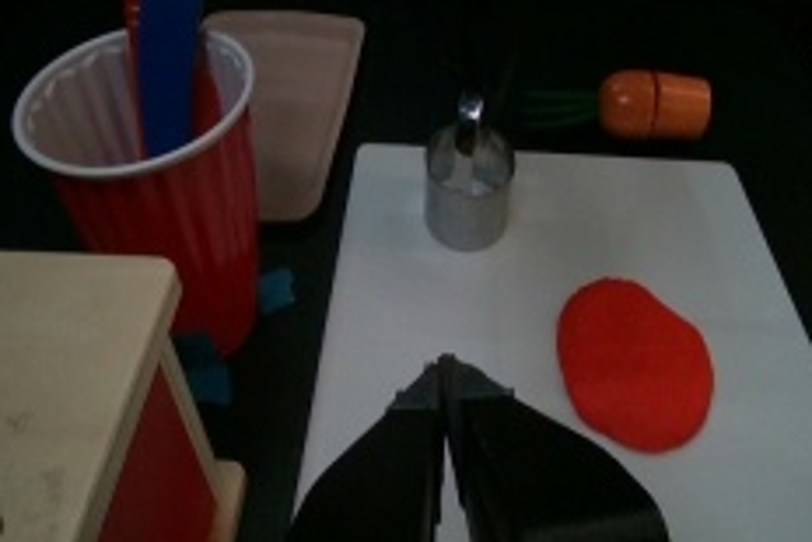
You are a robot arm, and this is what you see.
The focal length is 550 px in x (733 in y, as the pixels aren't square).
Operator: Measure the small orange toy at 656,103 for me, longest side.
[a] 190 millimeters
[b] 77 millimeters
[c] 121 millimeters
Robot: [b]
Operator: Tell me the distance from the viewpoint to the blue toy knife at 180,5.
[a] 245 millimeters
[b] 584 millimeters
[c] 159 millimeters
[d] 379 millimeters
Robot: [a]
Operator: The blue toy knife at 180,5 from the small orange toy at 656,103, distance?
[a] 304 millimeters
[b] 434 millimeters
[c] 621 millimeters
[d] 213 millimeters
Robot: [a]
